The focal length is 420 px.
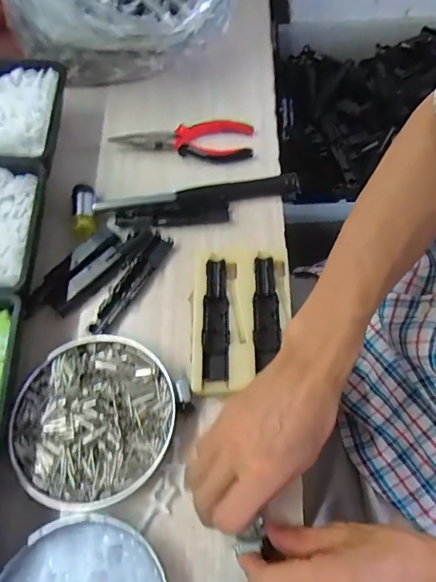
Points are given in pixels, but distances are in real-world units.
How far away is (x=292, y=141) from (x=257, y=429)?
54.1 centimetres

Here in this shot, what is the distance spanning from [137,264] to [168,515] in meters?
0.23

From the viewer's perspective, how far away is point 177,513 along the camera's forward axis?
334mm

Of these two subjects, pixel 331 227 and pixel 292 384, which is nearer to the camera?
pixel 292 384

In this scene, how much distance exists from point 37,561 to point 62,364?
0.490 feet

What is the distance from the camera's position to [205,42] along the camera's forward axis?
1.813 feet

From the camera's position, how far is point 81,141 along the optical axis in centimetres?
55.7

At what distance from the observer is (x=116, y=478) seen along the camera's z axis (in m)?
0.34

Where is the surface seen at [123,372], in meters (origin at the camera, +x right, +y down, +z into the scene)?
(-0.080, 0.073, 0.377)

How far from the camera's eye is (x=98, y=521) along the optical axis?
323 millimetres

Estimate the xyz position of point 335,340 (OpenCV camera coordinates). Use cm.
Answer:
(8.4, 3.6, 29.2)

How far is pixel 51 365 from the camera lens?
0.39 metres

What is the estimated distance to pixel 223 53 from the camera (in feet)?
1.90

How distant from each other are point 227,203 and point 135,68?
219mm

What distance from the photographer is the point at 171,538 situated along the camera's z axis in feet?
1.07

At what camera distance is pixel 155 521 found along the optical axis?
0.34 m

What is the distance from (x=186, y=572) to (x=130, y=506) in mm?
66

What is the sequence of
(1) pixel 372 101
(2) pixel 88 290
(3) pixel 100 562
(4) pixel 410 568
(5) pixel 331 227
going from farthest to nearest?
(1) pixel 372 101, (5) pixel 331 227, (2) pixel 88 290, (3) pixel 100 562, (4) pixel 410 568

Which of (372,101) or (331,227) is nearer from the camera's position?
(331,227)

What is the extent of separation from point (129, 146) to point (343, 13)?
16.99 inches

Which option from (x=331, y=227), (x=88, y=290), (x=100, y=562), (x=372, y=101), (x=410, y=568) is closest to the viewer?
(x=410, y=568)

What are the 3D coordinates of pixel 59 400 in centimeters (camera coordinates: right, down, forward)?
(-13.2, 9.5, 37.2)
